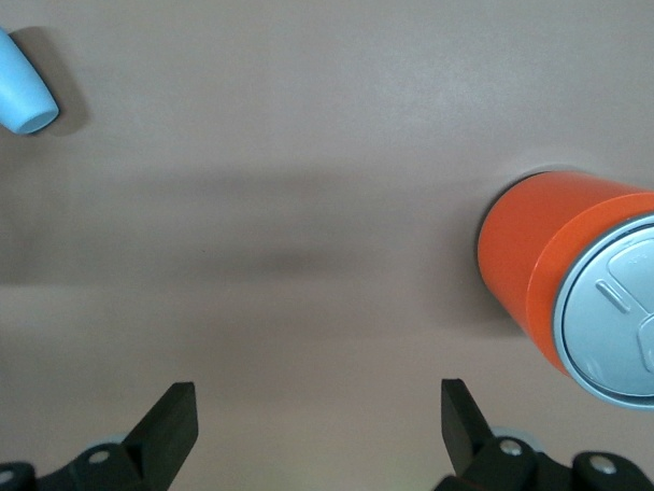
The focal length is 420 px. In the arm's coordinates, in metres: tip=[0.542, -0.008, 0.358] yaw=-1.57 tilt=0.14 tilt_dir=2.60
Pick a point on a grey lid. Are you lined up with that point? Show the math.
Grey lid: pixel (620, 324)
Going straight down, the gripper lands at: (356, 213)
Error right in the picture ≈ 0.212 m
Error up in the picture ≈ -0.050 m
Picture right, in the arm's axes = (cos(yaw), sin(yaw)) = (cos(-1.57), sin(-1.57)) = (0.001, -1.000)
Picture up, in the arm's axes = (-sin(yaw), cos(yaw)) = (1.000, 0.001)
Move = error right × picture right + error up × picture up = 0.212 × (0.001, -1.000) + (-0.050) × (1.000, 0.001) = (-0.050, -0.212) m
Goal = tip + move = (0.542, -0.008) + (-0.050, -0.212) = (0.492, -0.220) m
Length of the move = √((-0.050)² + (-0.212)²) = 0.218 m
Lined up (within 0.02 m)? 0.218 ≥ 0.02, so no
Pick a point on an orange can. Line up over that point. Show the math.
Orange can: pixel (584, 253)
Going straight down, the gripper lands at: (356, 213)
Error right in the picture ≈ 0.179 m
Error up in the picture ≈ 0.007 m, after correcting for the viewing angle (in raw pixels, the point is below the landing spot)
Picture right, in the arm's axes = (cos(yaw), sin(yaw)) = (cos(-1.57), sin(-1.57)) = (0.001, -1.000)
Picture up, in the arm's axes = (-sin(yaw), cos(yaw)) = (1.000, 0.001)
Move = error right × picture right + error up × picture up = 0.179 × (0.001, -1.000) + 0.007 × (1.000, 0.001) = (0.007, -0.179) m
Goal = tip + move = (0.542, -0.008) + (0.007, -0.179) = (0.549, -0.187) m
Length of the move = √(0.007² + (-0.179)²) = 0.179 m
Lined up to begin with (within 0.02 m)? 0.179 ≥ 0.02, so no
